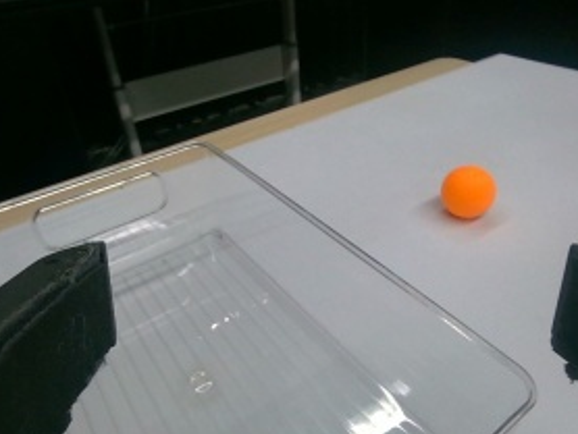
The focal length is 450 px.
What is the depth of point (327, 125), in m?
0.527
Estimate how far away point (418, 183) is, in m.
0.409
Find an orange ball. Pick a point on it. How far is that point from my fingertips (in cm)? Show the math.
Where the fingertips would meet: at (331, 258), depth ≈ 11.4 cm
Orange ball: at (468, 183), depth ≈ 33.7 cm
Forward = object depth − fingertip depth = 33.7 − 11.4 = 22.3 cm
Right of the fingertips ≈ 12.2 cm
Down from the fingertips ≈ -4.1 cm
Distance = √(forward² + right² + down²) = √(22.3² + 12.2² + (-4.1)²) = 25.7 cm
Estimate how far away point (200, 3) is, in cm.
178.1
